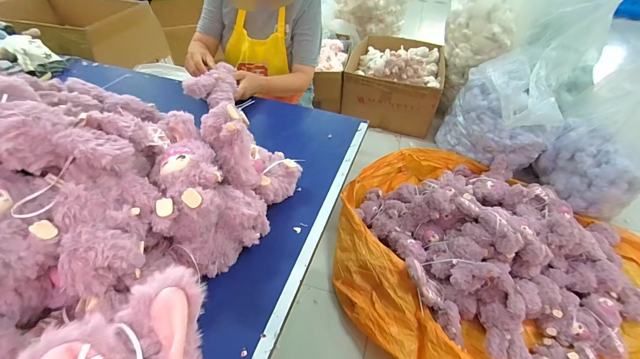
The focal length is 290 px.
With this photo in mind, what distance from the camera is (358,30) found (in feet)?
6.127

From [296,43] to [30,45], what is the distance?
0.832 m

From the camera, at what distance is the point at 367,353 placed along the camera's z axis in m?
0.866

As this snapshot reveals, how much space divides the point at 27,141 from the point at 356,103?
1.337m

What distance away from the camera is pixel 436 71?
1540 mm

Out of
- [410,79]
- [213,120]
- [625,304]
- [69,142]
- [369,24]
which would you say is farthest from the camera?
[369,24]

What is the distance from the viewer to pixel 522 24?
1.183m

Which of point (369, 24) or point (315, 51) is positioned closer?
point (315, 51)

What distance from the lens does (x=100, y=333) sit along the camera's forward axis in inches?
8.15

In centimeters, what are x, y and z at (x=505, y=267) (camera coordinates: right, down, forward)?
(56.4, 26.9, 89.5)

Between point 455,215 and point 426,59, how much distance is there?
3.180ft

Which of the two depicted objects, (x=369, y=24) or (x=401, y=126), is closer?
(x=401, y=126)

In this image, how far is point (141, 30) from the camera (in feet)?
4.818

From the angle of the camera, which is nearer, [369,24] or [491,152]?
[491,152]

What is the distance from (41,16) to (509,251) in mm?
2324

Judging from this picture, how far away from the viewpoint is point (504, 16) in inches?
49.06

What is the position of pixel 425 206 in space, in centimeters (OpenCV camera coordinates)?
(36.3, 9.4, 101.0)

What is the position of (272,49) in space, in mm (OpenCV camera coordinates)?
(-148, -406, 920)

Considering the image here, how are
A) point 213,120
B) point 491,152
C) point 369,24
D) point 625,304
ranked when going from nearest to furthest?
point 213,120 < point 625,304 < point 491,152 < point 369,24

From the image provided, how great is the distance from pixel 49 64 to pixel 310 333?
1.153 metres

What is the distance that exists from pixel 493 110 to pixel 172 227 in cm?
123.9

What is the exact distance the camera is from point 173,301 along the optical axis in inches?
9.44

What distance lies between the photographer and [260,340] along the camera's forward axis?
0.395 meters
